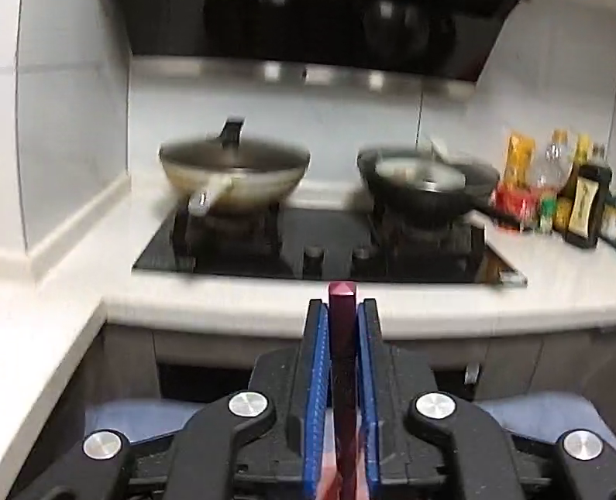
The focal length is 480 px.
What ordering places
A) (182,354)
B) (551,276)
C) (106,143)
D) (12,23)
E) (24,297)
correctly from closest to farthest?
1. (12,23)
2. (24,297)
3. (182,354)
4. (551,276)
5. (106,143)

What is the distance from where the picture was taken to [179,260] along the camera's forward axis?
872mm

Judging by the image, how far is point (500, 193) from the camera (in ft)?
3.84

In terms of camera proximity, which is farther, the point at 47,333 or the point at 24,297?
the point at 24,297

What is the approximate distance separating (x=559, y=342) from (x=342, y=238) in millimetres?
520

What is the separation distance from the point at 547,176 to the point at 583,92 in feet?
0.99

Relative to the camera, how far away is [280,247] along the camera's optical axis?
985 mm

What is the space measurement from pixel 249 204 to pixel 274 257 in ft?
0.37

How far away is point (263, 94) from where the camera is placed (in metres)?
1.19

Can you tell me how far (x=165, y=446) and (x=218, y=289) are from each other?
0.74m

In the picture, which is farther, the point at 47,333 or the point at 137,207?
the point at 137,207

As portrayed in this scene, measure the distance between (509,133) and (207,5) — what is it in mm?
895

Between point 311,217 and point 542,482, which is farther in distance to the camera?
point 311,217

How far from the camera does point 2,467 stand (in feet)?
1.27

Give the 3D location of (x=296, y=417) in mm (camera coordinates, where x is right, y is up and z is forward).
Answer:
(-2, -30, 82)

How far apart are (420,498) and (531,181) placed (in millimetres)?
1375

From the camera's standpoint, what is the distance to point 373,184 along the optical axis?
0.99 meters

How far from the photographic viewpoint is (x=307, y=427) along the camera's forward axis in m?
0.08

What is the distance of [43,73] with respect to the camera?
0.68 meters

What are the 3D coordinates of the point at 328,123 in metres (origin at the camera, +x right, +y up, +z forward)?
(0.054, 0.333, 1.224)

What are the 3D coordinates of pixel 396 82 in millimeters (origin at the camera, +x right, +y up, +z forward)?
(225, 427, 1149)

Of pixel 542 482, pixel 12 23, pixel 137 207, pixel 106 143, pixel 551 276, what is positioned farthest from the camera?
pixel 137 207

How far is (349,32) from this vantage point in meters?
1.01
